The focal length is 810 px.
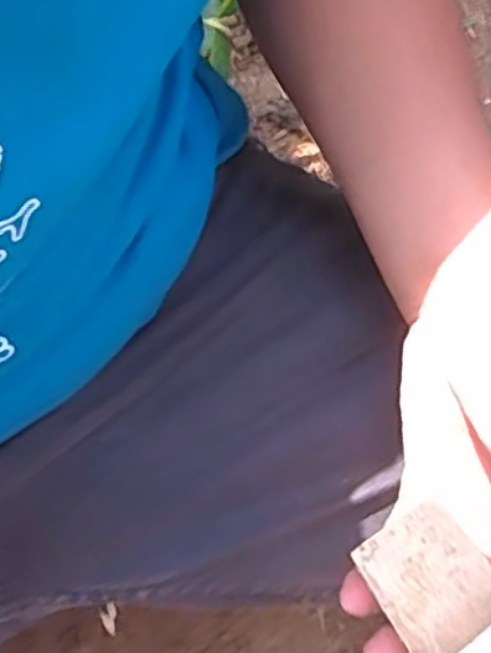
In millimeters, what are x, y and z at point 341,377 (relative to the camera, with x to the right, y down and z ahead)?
(43, 22, 363)

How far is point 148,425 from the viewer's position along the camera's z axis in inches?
13.78

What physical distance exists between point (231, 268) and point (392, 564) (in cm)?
15.2

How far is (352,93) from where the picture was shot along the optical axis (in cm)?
31.7

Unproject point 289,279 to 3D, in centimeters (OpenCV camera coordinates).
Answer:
(2.1, -2.2, 37.6)

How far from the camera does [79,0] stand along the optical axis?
0.217 metres

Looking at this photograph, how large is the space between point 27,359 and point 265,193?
0.560 ft

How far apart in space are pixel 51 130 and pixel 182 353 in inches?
5.78

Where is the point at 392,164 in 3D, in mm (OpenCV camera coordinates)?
(58, -64, 311)

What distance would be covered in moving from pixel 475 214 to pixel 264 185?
15.8 centimetres

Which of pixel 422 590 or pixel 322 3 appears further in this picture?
pixel 322 3

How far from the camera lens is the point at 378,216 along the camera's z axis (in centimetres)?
31.8

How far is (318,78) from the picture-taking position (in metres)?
0.327

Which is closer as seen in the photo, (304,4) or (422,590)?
(422,590)

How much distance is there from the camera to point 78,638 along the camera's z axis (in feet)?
1.754

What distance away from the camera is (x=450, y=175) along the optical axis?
30.0 cm

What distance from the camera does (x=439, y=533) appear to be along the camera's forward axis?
289 millimetres

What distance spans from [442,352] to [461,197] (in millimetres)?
59

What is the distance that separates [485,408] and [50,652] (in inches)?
14.50

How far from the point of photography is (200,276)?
1.233 ft
